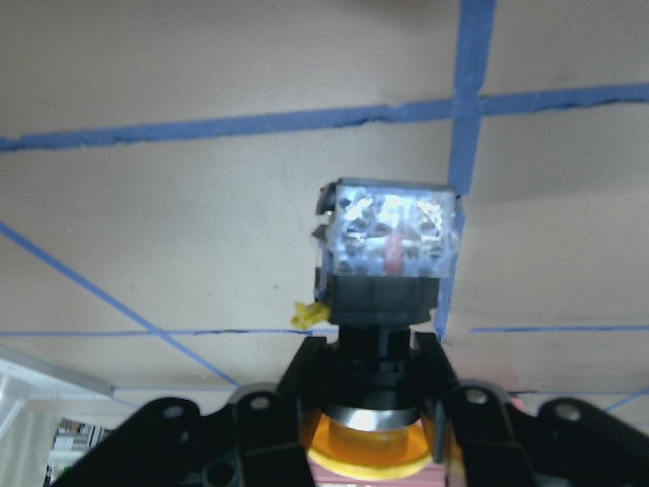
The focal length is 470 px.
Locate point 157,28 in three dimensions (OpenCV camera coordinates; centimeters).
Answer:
(-5.2, -6.4, 14.1)

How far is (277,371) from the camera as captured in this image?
0.51 m

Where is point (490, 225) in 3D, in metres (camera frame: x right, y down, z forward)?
(0.077, -0.008, 0.232)

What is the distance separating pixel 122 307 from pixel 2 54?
0.783ft

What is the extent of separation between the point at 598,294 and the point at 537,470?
237mm

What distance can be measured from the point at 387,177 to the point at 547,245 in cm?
10.4

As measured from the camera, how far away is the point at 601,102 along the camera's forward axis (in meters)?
0.16

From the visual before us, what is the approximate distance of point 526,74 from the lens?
0.15 meters

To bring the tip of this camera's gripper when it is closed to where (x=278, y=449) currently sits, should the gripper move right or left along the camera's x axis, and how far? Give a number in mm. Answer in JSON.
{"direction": "left", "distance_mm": 21}

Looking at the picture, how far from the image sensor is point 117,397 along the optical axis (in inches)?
27.13

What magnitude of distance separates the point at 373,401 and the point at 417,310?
0.092 feet

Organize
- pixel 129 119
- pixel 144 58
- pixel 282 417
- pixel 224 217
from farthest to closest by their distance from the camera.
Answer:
1. pixel 224 217
2. pixel 129 119
3. pixel 144 58
4. pixel 282 417

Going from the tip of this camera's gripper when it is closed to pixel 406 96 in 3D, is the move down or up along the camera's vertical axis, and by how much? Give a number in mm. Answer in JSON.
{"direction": "up", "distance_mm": 88}

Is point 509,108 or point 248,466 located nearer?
point 248,466

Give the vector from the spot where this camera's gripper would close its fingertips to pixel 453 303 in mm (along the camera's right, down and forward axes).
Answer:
(71, 3, 163)

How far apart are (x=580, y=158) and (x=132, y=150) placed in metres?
0.18

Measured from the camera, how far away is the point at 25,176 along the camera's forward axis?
0.690 feet

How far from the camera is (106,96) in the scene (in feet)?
0.55

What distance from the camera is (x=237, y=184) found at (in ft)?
0.69

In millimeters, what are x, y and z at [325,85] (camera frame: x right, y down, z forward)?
(-3, -52, 158)

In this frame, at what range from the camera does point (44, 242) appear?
26.7 cm

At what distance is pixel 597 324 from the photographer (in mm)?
345

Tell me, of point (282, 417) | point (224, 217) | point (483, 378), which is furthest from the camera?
point (483, 378)

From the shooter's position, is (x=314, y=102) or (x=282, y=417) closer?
(x=282, y=417)

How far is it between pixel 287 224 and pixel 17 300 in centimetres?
24.6

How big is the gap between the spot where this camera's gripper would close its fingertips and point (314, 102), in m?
0.09

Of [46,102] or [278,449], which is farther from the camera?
[46,102]
